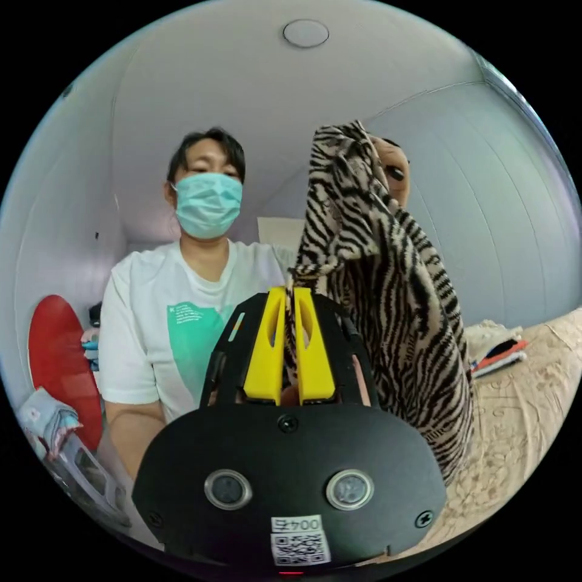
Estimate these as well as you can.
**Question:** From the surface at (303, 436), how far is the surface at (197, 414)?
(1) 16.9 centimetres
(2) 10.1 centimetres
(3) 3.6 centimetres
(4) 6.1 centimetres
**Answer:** (3)

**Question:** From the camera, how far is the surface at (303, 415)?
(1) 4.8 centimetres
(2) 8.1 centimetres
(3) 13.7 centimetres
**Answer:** (1)

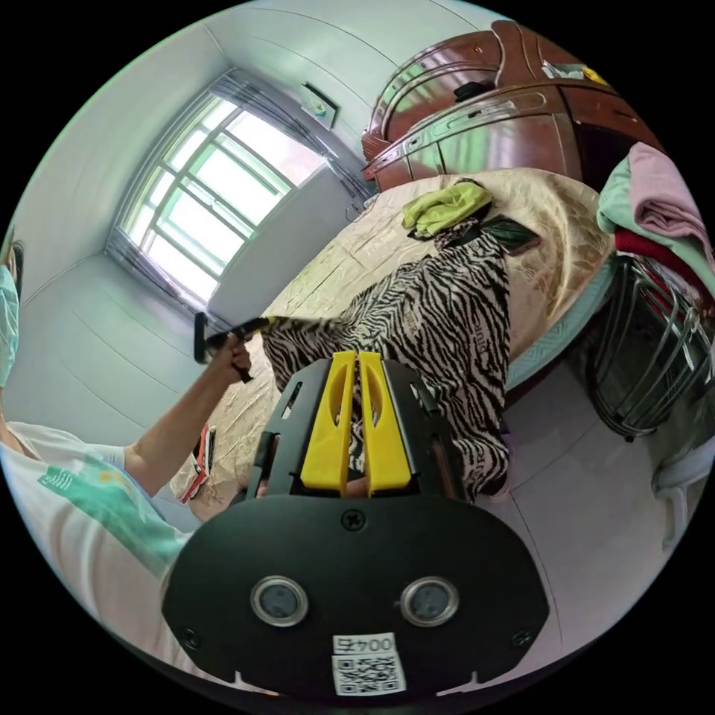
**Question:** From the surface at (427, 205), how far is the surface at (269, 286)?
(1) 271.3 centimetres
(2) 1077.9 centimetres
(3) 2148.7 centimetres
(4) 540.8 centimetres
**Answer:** (1)

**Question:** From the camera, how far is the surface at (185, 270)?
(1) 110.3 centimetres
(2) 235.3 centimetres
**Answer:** (2)

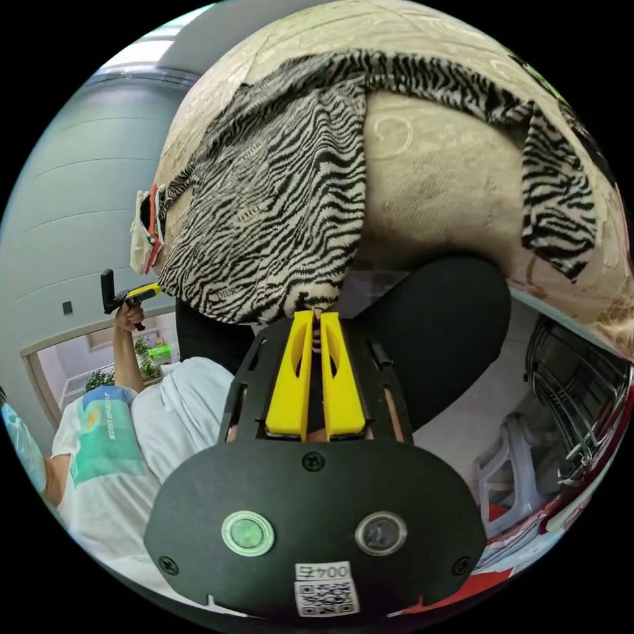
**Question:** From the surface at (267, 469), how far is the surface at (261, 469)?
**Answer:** 0.2 centimetres

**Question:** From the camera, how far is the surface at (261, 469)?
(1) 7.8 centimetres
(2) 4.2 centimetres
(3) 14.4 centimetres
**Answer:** (2)

